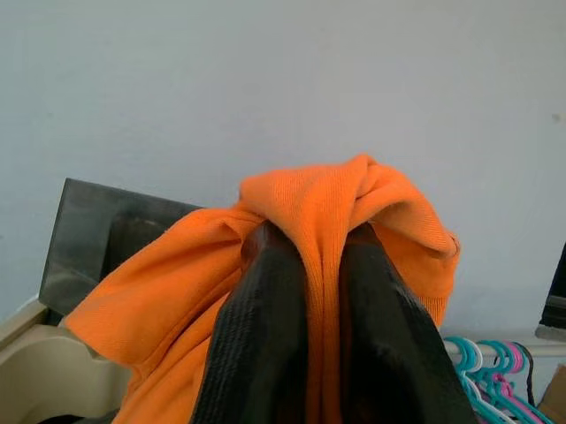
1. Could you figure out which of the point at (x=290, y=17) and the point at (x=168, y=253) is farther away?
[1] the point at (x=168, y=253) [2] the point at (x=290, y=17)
2
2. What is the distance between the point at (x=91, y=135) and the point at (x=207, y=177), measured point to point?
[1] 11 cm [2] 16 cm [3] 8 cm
2
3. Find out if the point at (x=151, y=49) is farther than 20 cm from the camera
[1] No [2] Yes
2
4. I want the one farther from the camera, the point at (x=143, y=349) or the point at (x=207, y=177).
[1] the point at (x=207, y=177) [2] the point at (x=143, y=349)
1
